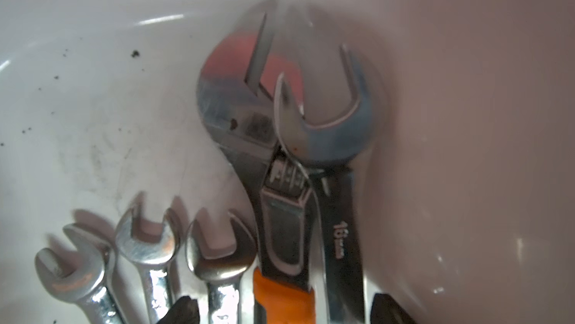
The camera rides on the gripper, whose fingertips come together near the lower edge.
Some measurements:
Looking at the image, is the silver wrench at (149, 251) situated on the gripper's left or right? left
